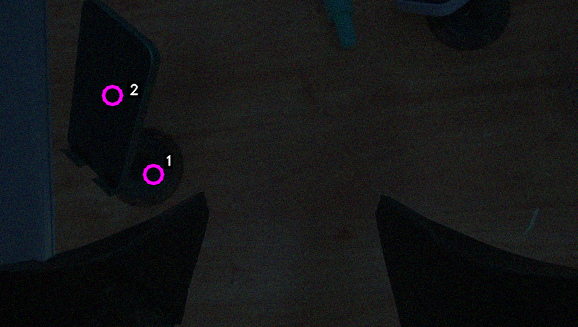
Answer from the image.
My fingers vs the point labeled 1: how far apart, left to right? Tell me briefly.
162 mm left, more or less.
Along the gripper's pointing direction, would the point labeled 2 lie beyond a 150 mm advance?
no
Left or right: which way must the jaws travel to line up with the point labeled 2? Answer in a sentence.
Pretty sure it's left.
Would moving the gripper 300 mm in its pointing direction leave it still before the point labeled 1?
no
